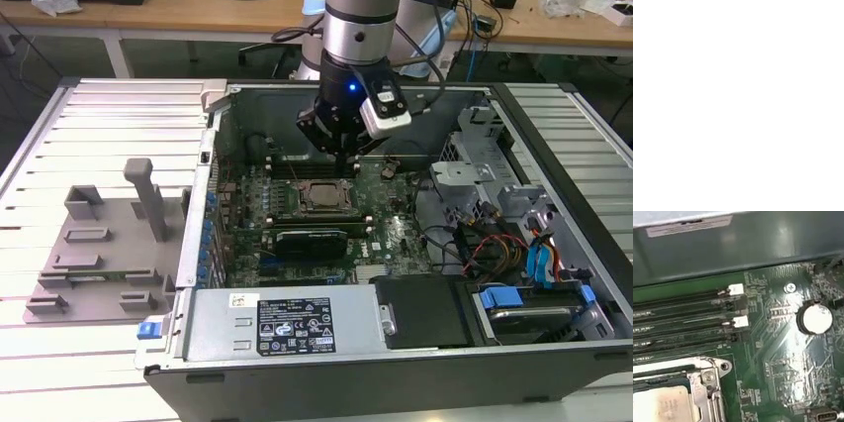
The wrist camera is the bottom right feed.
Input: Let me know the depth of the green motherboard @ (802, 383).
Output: 9 in
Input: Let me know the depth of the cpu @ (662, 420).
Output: 8 in
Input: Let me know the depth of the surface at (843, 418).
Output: 9 in
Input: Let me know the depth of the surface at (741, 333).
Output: 9 in
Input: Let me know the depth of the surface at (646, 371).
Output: 9 in
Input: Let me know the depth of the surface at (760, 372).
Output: 9 in
